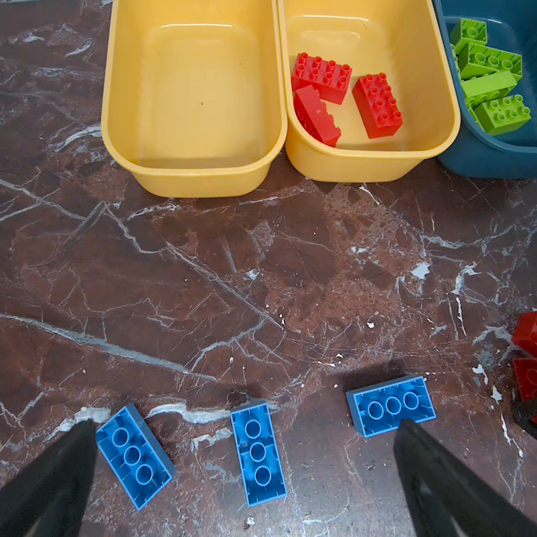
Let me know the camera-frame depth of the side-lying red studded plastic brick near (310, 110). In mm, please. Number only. 311
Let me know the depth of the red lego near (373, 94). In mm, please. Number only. 331
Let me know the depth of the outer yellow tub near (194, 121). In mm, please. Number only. 338
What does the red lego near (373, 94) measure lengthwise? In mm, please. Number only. 69
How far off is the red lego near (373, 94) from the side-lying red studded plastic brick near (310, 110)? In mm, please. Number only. 80
